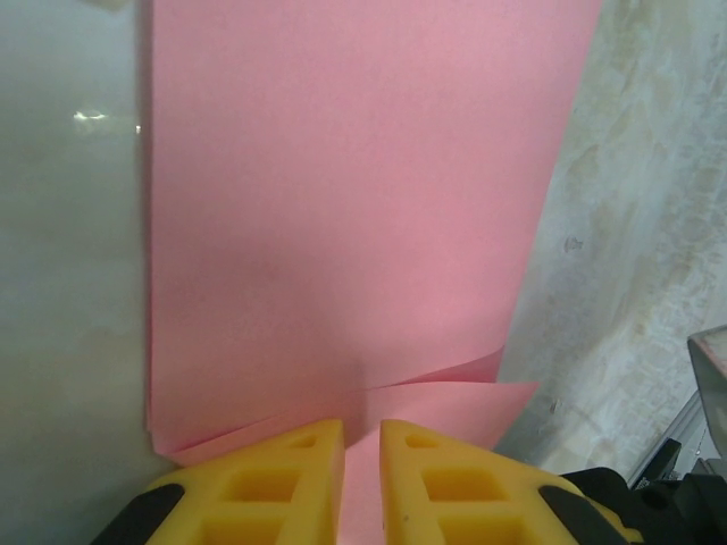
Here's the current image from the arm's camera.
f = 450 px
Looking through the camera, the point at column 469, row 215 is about 10.2 cm away.
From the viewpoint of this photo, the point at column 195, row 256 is 6.3 cm away.
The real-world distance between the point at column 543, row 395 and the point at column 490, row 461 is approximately 10.8 cm.
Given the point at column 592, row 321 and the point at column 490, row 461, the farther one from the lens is the point at column 592, row 321.
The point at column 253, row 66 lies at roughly 6.0 cm from the camera.
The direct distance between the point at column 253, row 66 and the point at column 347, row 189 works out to 2.4 cm.
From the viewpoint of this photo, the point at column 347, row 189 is 7.6 cm away.
